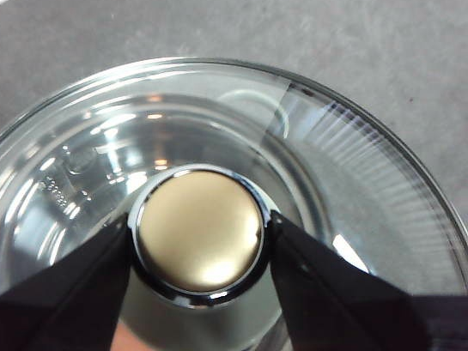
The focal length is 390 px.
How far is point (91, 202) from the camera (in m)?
0.21
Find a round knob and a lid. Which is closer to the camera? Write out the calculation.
Round knob: at (199, 231), depth ≈ 11.3 cm
Lid: at (52, 178), depth ≈ 19.8 cm
Comparison: 11.3 < 19.8
Closer: round knob
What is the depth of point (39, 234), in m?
0.19
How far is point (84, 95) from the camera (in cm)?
20.3
